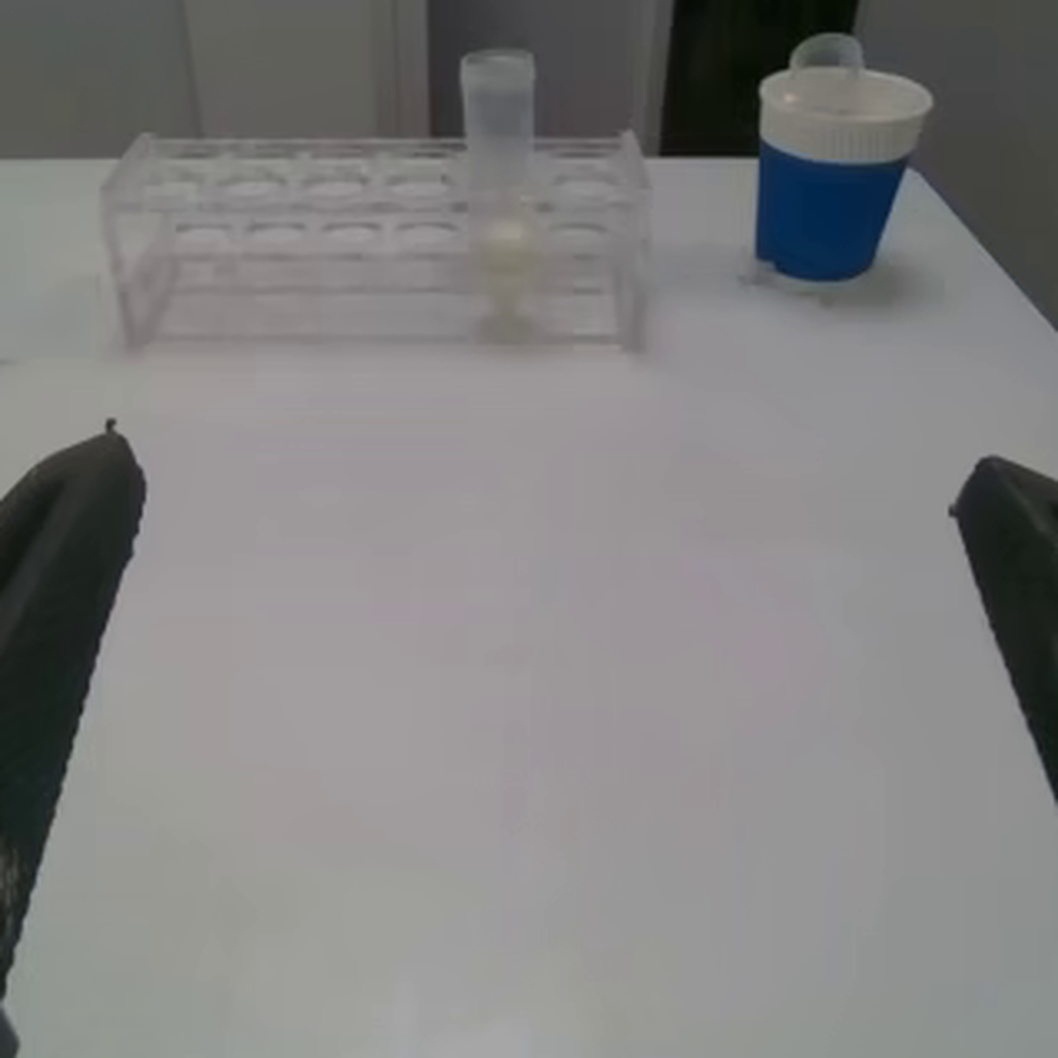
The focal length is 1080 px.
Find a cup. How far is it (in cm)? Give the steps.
Pixel: (847, 114)
Endpoints: (760, 136), (897, 187)
Size in the image = √((897 - 760)² + (187 - 136)²) = 146 px
Real size ≈ 6.8 cm
Depth = focal length · real size / size in the image = 1080 · 6.8 / 146 = 50.3 cm
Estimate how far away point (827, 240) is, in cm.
51.6
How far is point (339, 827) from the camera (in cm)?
29.6
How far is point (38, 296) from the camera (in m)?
0.541
